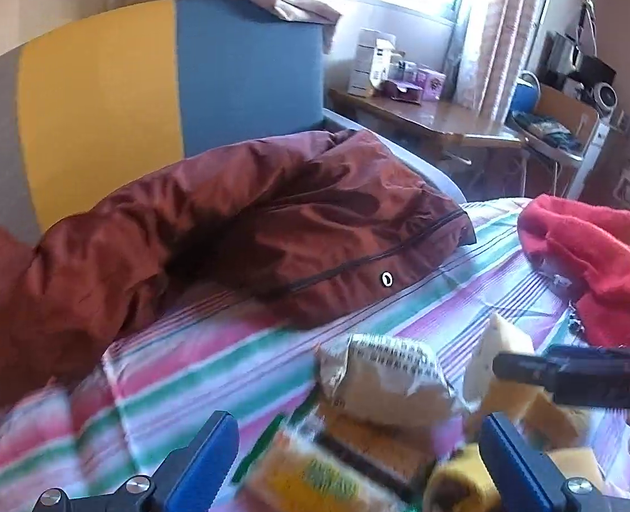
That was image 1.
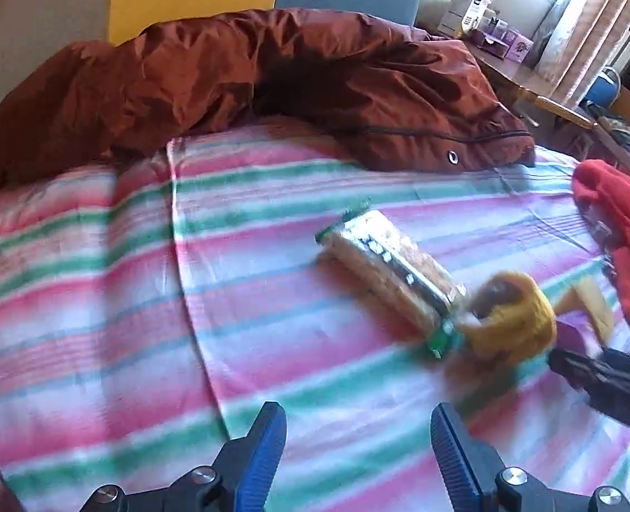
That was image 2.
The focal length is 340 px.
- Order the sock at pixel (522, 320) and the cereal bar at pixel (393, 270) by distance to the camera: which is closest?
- The sock
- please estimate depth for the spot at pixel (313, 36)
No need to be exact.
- 280 millimeters
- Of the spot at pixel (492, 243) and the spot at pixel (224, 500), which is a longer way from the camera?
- The spot at pixel (492, 243)
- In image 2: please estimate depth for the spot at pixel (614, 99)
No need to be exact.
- 1257 millimeters
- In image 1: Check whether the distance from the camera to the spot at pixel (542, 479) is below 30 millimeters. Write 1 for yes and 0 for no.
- 0
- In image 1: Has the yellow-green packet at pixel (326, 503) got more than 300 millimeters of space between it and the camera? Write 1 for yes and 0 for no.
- 0
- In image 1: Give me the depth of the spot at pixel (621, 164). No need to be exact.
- 1740 millimeters
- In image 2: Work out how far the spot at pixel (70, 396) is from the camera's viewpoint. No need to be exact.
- 145 millimeters
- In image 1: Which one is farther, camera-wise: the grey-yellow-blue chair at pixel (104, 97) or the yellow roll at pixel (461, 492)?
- The grey-yellow-blue chair
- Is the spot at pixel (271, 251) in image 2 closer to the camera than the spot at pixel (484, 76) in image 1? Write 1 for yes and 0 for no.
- 1
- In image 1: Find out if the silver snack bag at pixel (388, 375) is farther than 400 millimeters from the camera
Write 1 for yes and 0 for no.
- 0
